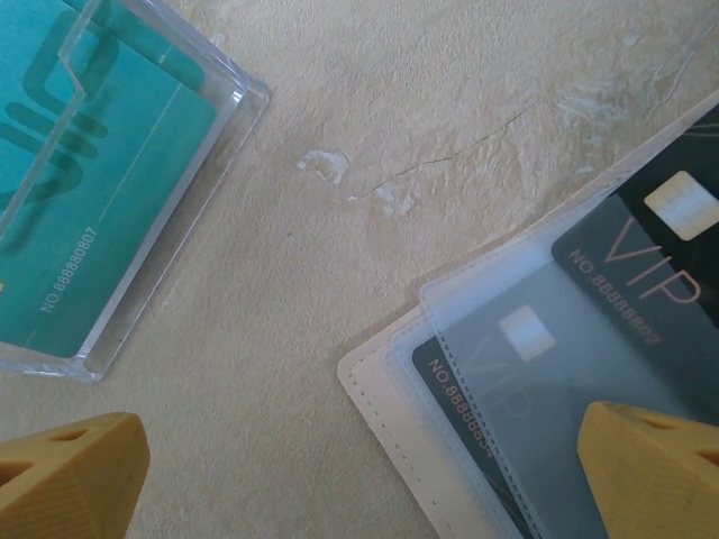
is the teal plastic card at [71, 244] left or right of the black VIP credit card at [428, 358] in this picture?
Answer:
left
Quick one: in the image, is the teal plastic card at [71, 244] down or up from the black VIP credit card at [428, 358]?
Answer:
up
